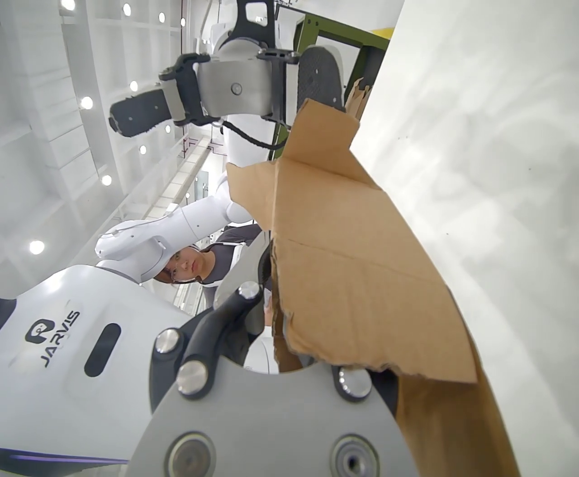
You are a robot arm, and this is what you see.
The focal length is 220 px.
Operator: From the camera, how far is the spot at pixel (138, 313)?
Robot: 0.326 meters
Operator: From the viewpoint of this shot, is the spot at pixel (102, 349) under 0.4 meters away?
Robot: yes
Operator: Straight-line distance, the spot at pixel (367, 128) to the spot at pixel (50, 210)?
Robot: 5.141 meters
